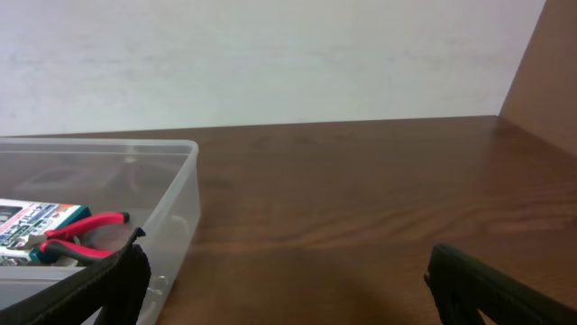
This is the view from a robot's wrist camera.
(1) How far should the hand move laterally to line up with the pliers?
A) 237 mm to the left
B) 237 mm to the right
Solution: A) 237 mm to the left
(2) Is the container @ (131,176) left or right of the robot hand?
A) left
B) right
Solution: A) left
(3) Approach-axis distance from fingertips to the container, please.
A) 120 mm
B) 258 mm
Solution: B) 258 mm
